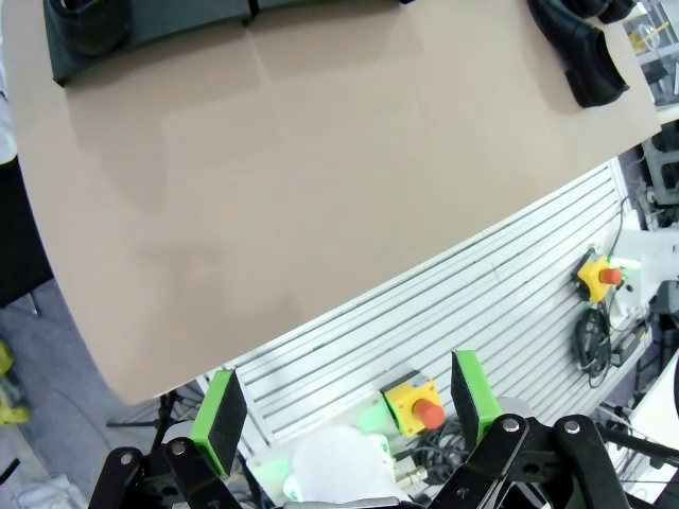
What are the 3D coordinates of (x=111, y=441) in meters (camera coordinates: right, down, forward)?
(-0.833, 0.655, 1.108)

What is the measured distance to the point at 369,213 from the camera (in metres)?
0.44

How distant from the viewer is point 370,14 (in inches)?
17.09

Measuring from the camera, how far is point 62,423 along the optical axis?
1.05 metres

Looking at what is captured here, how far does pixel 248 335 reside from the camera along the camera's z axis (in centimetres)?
40.1

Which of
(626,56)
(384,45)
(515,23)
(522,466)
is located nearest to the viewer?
(522,466)

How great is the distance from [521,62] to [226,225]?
20.19 inches

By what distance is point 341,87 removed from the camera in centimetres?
42.5

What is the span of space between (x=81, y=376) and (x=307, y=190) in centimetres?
119.6

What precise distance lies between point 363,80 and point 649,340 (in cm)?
108.4

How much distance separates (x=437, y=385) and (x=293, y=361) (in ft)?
0.86

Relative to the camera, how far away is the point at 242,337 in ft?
1.31

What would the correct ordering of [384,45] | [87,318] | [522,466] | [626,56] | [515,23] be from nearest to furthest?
[522,466]
[87,318]
[384,45]
[515,23]
[626,56]

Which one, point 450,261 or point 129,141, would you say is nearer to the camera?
point 129,141

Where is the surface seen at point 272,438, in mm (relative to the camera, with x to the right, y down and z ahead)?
(-109, 277, 550)

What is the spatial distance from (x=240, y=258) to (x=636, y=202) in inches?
101.27

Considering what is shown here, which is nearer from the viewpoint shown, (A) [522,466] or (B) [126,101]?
(A) [522,466]

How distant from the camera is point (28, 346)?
101.6 centimetres

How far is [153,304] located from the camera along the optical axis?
0.37 meters

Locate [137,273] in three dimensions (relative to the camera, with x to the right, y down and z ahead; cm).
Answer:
(-21.3, 1.3, 36.2)

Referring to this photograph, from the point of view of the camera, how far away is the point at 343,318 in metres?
0.58

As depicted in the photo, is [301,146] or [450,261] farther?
[450,261]

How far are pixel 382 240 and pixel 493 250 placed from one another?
0.32 meters
